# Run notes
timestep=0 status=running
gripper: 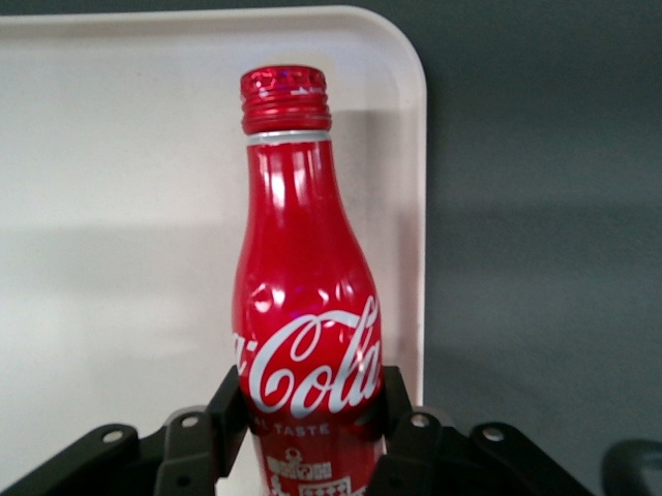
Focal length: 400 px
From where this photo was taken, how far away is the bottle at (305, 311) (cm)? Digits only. 10.5
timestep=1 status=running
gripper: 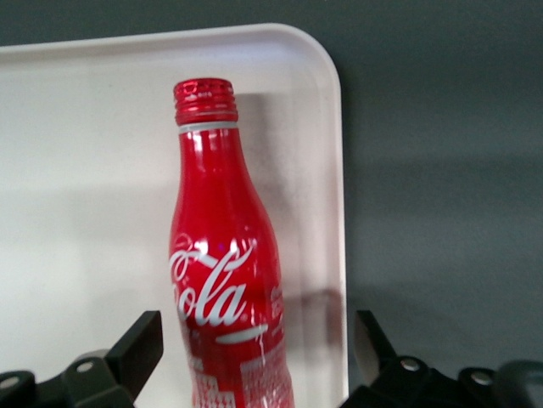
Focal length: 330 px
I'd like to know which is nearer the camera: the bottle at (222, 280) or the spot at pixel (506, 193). bottle at (222, 280)
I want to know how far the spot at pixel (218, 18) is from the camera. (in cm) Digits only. 17.6
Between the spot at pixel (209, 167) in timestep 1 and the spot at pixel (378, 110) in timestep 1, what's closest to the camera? spot at pixel (209, 167) in timestep 1
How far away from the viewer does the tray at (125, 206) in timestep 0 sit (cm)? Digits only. 18.6
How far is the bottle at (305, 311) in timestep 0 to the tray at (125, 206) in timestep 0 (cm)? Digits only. 12.7
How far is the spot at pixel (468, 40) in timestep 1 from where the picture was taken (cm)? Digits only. 17.1
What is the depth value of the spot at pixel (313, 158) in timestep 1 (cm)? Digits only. 18.1
